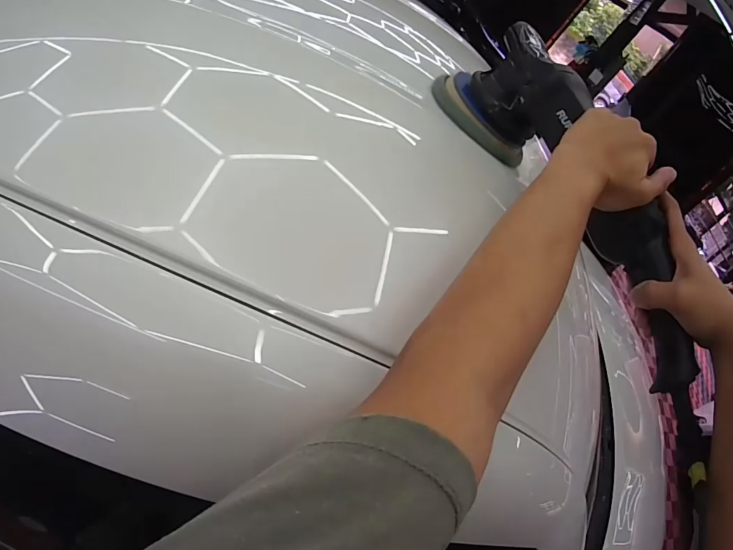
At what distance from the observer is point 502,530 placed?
0.293 metres

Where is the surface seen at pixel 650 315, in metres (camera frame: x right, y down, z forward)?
(0.254, 0.035, 0.320)

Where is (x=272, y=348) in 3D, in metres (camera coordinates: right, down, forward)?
(-0.058, 0.046, 0.263)

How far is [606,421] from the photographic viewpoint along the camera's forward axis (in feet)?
3.609

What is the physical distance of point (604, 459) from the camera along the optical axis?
3.210ft

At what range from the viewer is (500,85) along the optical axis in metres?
0.429

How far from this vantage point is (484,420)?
6.59 inches

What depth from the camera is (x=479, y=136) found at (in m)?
0.442

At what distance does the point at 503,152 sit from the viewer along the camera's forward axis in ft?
1.511

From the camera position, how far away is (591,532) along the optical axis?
0.806 m

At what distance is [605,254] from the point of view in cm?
36.8
